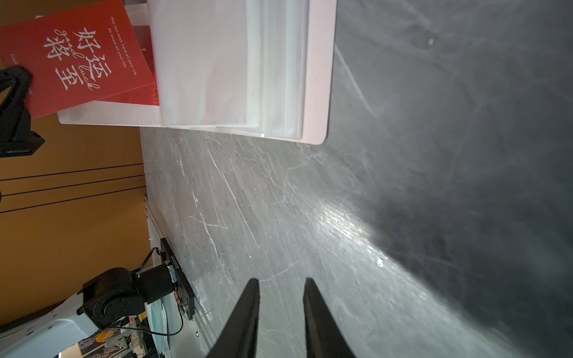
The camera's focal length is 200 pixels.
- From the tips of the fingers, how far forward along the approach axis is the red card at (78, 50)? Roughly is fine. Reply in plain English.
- In the pointing direction, the distance still to close between the jaws and the red card at (78, 50) is 20 cm.
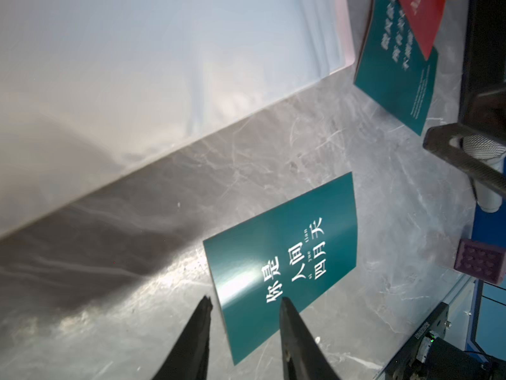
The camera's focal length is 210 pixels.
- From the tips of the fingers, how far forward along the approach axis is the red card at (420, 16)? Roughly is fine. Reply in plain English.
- In the pointing direction, the distance still to close between the jaws and the red card at (420, 16) is 20 cm.
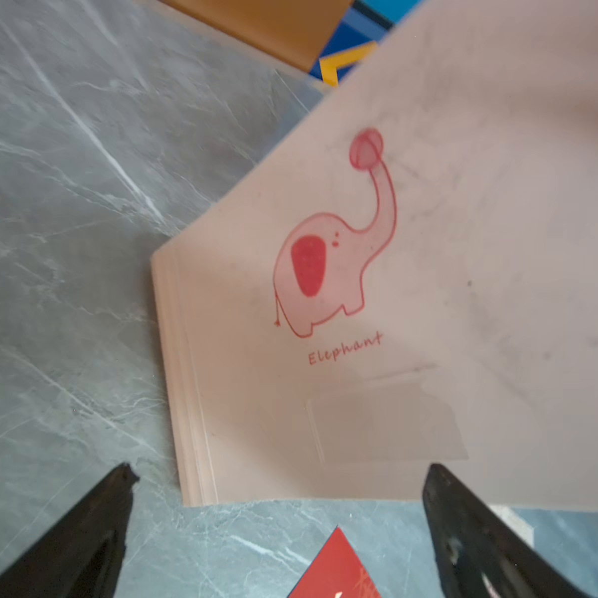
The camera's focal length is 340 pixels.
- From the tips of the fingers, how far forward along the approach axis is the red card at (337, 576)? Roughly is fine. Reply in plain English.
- In the pointing direction, the distance still to close between the jaws and the red card at (337, 576) is 6 cm.
